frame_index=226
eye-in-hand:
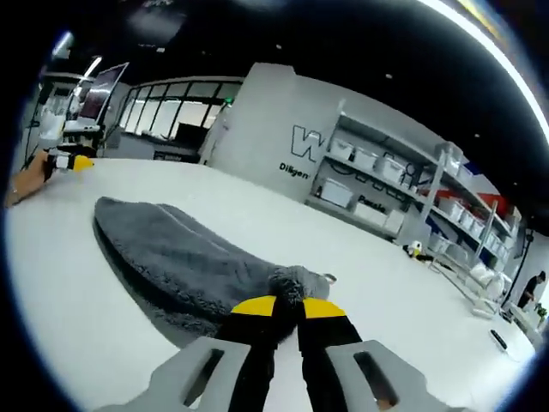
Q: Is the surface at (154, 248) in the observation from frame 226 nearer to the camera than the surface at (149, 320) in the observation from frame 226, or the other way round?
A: the surface at (149, 320) in the observation from frame 226
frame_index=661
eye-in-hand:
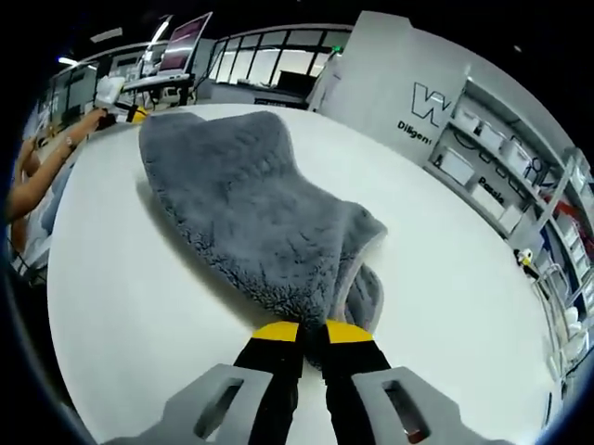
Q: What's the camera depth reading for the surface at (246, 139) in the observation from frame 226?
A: roughly 8.8 ft
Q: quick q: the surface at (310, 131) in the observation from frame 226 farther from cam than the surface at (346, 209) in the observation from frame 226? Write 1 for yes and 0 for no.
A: 1
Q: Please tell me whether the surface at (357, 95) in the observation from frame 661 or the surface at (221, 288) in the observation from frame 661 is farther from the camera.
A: the surface at (357, 95) in the observation from frame 661
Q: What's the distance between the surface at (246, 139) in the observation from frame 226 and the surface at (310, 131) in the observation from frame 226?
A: roughly 3.3 ft
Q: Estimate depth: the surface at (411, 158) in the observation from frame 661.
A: roughly 7.3 ft
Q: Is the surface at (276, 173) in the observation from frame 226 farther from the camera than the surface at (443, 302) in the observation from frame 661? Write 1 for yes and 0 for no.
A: 1
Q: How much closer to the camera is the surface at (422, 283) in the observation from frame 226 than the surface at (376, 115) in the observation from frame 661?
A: 5.9 ft
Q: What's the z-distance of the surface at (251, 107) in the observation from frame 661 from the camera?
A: roughly 2.3 ft
